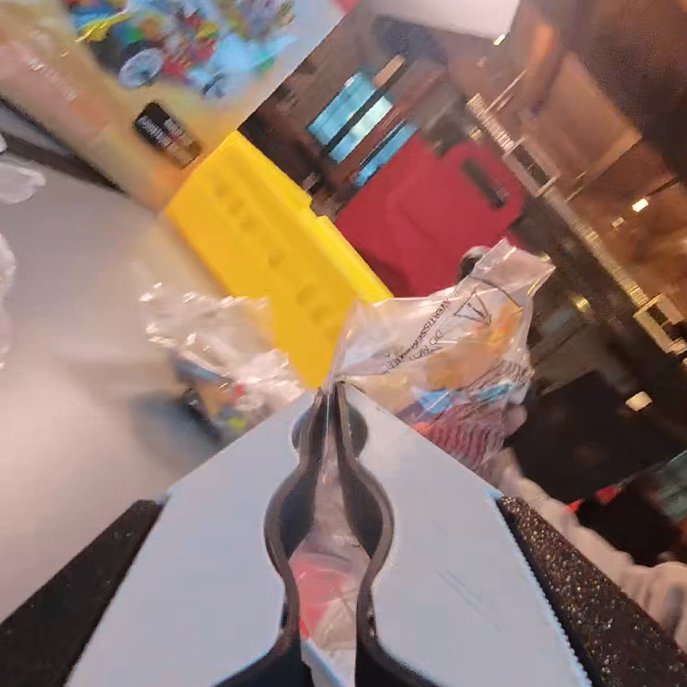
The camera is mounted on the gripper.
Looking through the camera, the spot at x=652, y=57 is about 392 cm away.
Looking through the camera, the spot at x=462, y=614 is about 7 cm away.
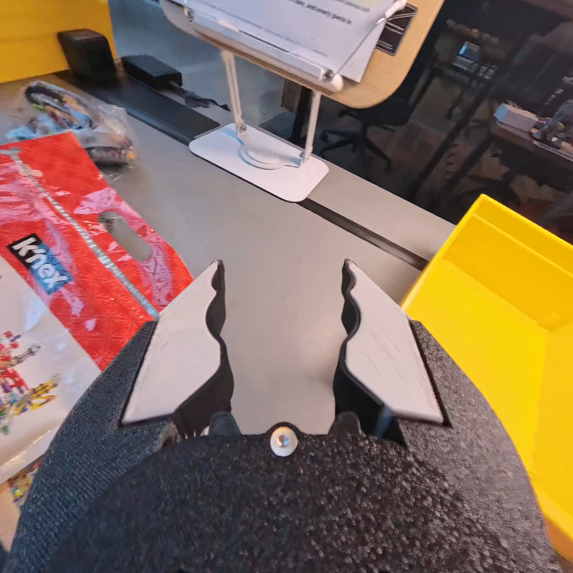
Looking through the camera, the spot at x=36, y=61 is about 43 cm away.
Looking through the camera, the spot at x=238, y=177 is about 40 cm away.
